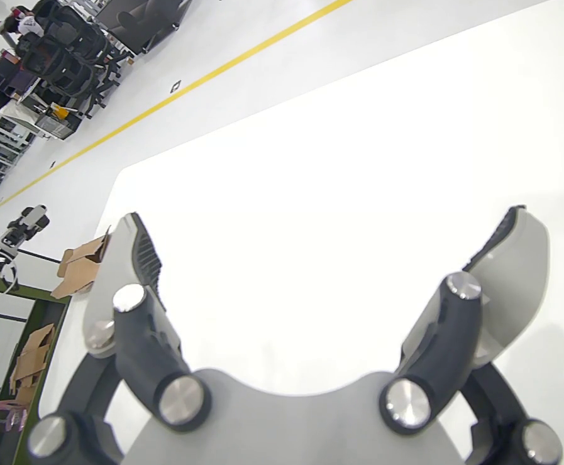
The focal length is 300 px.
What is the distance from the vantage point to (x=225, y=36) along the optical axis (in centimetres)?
241.6

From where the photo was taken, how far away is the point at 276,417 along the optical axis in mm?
61

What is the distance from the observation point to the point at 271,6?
2.150 m

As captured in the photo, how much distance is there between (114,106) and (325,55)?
2.809 metres

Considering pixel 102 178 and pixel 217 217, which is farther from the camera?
pixel 102 178

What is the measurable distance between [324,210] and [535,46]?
32.6 centimetres

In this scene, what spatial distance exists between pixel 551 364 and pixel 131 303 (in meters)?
0.298

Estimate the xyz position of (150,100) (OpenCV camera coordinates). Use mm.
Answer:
(-1274, -1261, 2780)

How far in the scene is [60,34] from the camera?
2.736m

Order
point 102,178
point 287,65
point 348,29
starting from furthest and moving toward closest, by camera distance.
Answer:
point 102,178 > point 287,65 > point 348,29

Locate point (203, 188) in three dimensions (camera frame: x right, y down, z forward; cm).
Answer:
(-15.6, -8.7, 58.9)

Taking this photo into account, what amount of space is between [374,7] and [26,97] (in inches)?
154.47

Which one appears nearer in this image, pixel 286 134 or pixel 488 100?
pixel 488 100

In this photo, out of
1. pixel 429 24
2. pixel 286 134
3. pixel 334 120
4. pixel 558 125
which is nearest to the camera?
pixel 558 125

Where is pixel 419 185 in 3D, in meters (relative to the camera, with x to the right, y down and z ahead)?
(0.157, -0.055, 0.331)

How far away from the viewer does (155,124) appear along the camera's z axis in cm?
249.3

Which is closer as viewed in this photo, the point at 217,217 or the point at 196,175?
the point at 217,217

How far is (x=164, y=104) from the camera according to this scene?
255.1 centimetres

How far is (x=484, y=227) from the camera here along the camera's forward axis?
276 mm

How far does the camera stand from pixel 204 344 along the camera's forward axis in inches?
17.85

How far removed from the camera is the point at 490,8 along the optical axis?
39.16 inches

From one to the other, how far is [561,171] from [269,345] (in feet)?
1.210

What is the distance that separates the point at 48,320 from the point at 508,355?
134.7 cm
